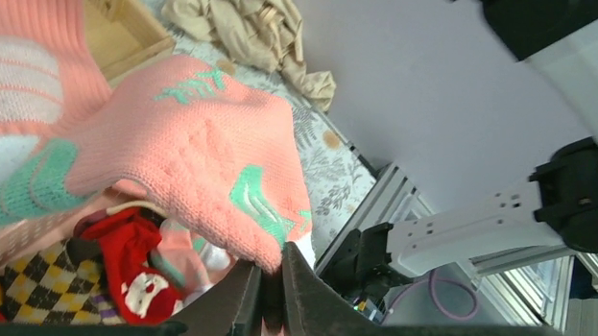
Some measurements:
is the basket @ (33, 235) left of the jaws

Yes.

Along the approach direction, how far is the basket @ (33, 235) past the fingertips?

Estimated 167 mm.

